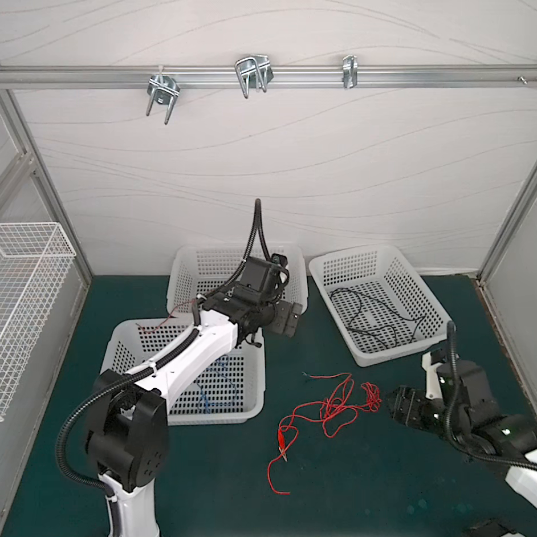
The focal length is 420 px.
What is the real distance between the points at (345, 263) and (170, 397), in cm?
78.4
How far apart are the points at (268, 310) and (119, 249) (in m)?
0.616
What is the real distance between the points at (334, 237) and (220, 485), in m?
0.706
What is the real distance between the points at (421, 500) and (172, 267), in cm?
81.2
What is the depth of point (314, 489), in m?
0.855
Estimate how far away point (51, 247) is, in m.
0.741
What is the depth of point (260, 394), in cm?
88.0
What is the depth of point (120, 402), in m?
0.538
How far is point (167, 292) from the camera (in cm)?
106.6
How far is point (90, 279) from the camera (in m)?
1.252
